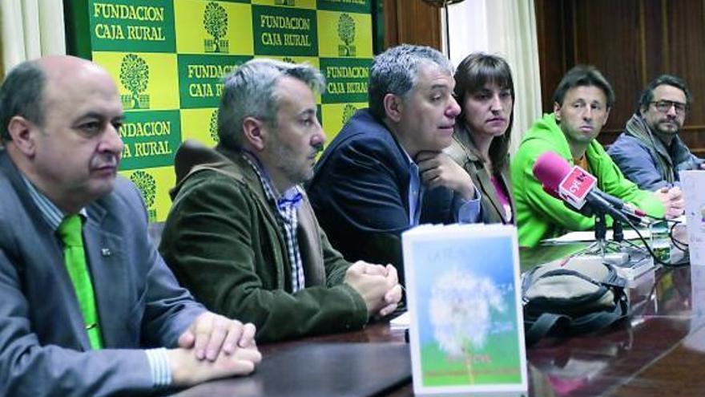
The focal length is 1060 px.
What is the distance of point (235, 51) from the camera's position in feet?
14.5

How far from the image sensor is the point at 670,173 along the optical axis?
5.25m

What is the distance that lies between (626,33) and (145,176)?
15.0ft

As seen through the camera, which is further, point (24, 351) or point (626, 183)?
point (626, 183)

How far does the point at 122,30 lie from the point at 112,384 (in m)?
2.44

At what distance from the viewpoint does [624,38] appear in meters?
7.45

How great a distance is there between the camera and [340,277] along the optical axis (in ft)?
8.02

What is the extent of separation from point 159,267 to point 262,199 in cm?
33

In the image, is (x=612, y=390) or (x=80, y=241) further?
(x=80, y=241)

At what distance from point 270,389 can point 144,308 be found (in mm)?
561

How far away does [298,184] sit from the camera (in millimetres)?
2461

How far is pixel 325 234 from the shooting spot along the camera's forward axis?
8.86ft

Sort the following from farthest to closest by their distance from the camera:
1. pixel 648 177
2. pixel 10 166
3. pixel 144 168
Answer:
pixel 648 177, pixel 144 168, pixel 10 166

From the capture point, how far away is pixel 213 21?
4273 mm

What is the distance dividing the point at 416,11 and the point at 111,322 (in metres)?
4.26

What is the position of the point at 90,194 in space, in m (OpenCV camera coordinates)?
(-0.45, -0.01, 1.81)

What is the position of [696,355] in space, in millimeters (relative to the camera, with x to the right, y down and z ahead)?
(531, 242, 1643)

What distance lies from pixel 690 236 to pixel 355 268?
0.92m

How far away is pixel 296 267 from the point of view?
2348 millimetres

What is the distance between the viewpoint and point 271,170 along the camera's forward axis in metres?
2.37

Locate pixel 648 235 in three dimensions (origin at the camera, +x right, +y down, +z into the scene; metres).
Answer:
(0.85, 0.11, 3.06)

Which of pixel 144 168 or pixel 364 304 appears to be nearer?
pixel 364 304

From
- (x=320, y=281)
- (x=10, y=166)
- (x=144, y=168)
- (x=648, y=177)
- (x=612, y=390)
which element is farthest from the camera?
(x=648, y=177)
